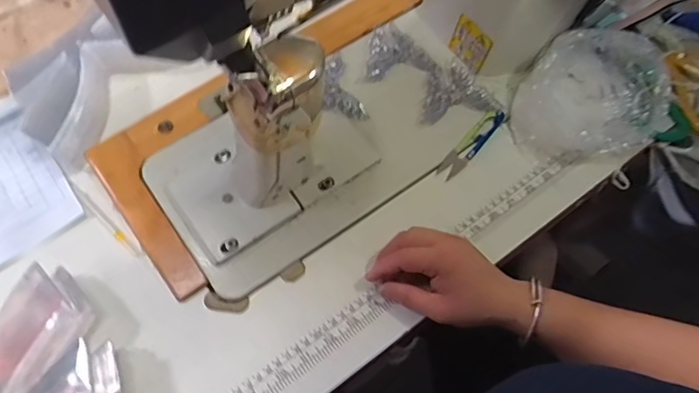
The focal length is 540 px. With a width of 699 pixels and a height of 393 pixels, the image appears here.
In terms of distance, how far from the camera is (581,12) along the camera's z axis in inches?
22.69

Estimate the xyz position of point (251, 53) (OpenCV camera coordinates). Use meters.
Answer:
(-0.065, -0.095, 0.354)

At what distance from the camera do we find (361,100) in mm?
581

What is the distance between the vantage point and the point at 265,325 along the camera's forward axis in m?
0.486

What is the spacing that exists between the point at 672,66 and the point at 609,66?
0.319 feet

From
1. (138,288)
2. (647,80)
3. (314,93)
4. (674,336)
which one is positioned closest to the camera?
(314,93)

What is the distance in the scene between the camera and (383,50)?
60.7cm

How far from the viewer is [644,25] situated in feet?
2.043

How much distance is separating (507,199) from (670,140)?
19.0cm

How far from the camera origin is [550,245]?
789mm

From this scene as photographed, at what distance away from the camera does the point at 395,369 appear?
0.720m

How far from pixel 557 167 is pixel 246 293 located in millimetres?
345

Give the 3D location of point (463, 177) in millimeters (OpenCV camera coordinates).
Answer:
(118, -20, 563)

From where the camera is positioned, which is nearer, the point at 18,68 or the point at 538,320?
the point at 538,320

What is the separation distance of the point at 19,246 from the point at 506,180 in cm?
49.3

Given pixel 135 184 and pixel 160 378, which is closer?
pixel 160 378

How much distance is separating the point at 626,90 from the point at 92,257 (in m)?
0.566

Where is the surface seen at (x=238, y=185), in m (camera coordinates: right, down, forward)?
(-0.109, -0.011, 0.523)

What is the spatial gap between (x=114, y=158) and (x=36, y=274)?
0.134m

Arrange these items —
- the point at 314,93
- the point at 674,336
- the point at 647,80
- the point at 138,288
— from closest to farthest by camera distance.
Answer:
the point at 314,93
the point at 674,336
the point at 138,288
the point at 647,80

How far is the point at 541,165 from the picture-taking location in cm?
56.6

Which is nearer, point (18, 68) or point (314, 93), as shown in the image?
point (314, 93)

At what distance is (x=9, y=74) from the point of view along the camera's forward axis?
0.574 meters
